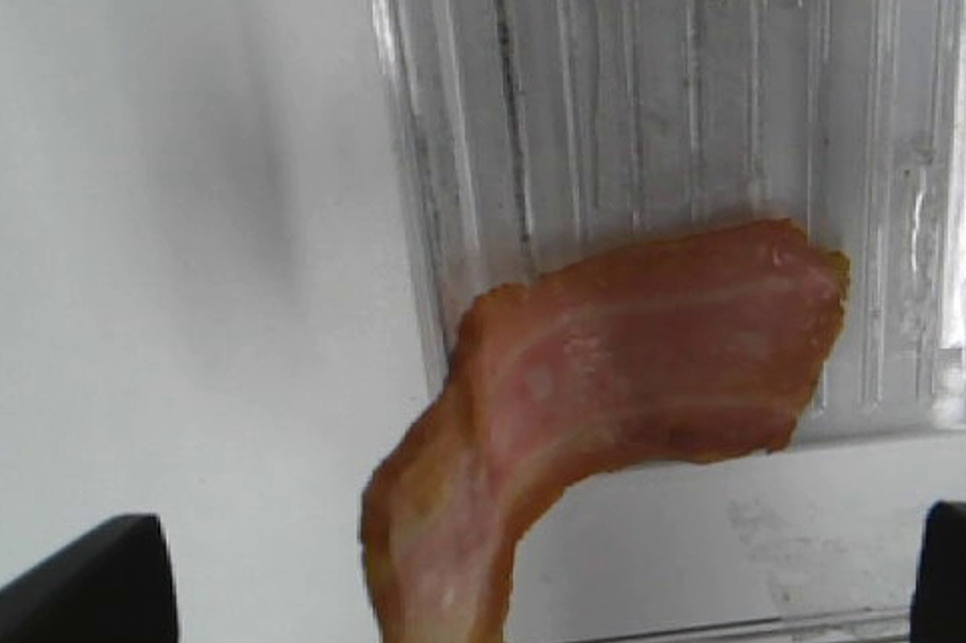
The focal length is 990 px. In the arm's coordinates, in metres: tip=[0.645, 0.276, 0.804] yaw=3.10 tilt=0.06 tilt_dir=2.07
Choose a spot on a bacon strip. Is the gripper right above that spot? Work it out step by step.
Bacon strip: at (588, 403)
Going straight down, the gripper lands at: (528, 363)
Offset right in the image ≈ 0.011 m
Offset up in the image ≈ -0.012 m
Image right, in the arm's axes = (cos(yaw), sin(yaw)) = (cos(3.10), sin(3.10)) = (-0.999, 0.042)
Image up, in the arm's axes = (-sin(yaw), cos(yaw)) = (-0.042, -0.999)
Move = offset right × image right + offset up × image up = 0.011 × (-0.999, 0.042) + (-0.012) × (-0.042, -0.999) = (-0.010, 0.012) m
New position = tip + move = (0.645, 0.276) + (-0.010, 0.012) = (0.635, 0.288) m
Distance to move = √((-0.010)² + 0.012²) = 0.016 m
Lined up (within 0.02 m)? 0.016 < 0.02, so yes
